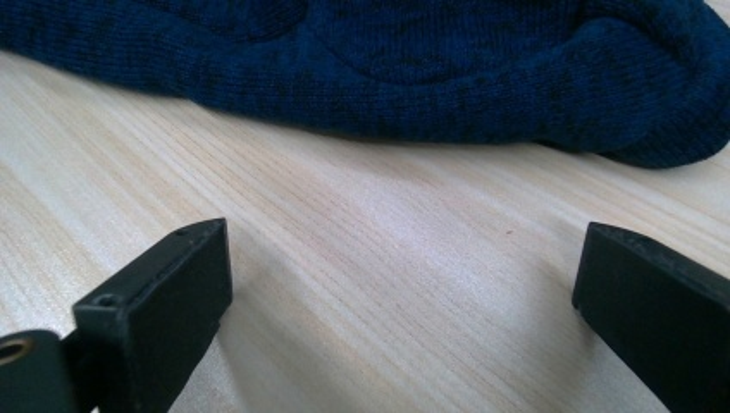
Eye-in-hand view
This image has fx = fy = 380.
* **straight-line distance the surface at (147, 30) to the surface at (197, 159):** 5.5 centimetres
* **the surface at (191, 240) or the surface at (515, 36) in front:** The surface at (191, 240)
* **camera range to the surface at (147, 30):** 13.4 centimetres
